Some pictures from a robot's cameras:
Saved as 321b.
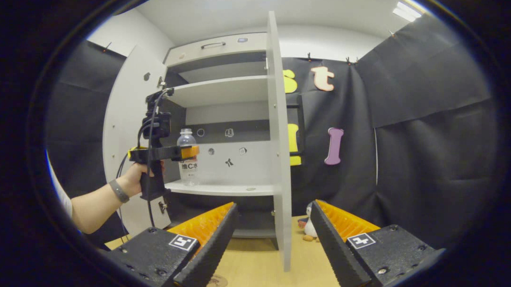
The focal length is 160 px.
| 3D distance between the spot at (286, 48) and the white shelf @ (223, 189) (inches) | 53.7 |
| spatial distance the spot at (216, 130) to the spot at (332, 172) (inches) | 33.2 |
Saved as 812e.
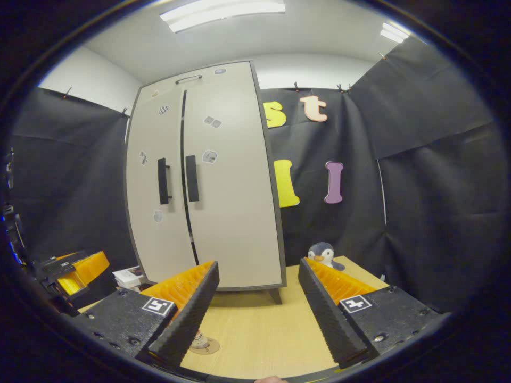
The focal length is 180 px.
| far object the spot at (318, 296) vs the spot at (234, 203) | spot at (234, 203) |
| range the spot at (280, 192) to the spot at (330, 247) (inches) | 19.3 |
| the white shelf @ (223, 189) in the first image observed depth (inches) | 22.7 |
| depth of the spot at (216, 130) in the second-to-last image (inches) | 32.1 |
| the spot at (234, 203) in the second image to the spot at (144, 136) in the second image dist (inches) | 16.9 |
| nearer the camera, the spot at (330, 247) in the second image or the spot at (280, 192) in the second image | spot at (330, 247) in the second image |
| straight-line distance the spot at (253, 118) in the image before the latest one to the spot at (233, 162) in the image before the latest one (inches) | 11.3 |
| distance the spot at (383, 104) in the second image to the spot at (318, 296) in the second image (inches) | 47.2 |
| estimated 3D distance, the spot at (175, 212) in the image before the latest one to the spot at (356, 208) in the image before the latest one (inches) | 49.6 |
